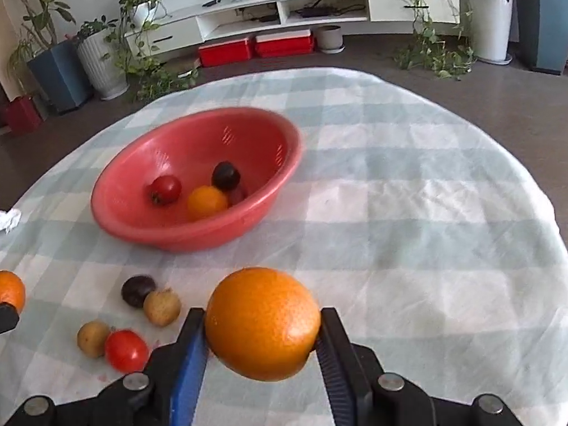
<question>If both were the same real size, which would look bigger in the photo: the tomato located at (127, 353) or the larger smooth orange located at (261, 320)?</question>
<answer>the larger smooth orange</answer>
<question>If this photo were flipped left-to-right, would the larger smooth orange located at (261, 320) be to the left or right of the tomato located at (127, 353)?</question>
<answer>left</answer>
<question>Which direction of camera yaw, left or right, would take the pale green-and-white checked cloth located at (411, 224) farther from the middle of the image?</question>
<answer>left</answer>
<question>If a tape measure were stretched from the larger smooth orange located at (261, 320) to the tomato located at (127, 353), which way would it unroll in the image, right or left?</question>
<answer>left</answer>
